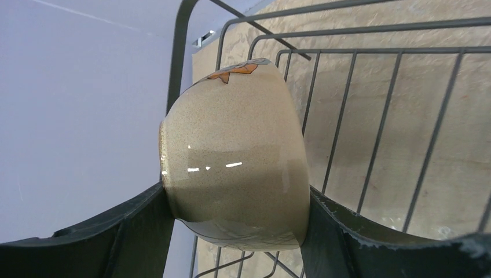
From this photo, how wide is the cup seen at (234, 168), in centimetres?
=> I'd estimate 6.0 centimetres.
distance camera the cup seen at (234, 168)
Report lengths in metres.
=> That's 0.096 metres.
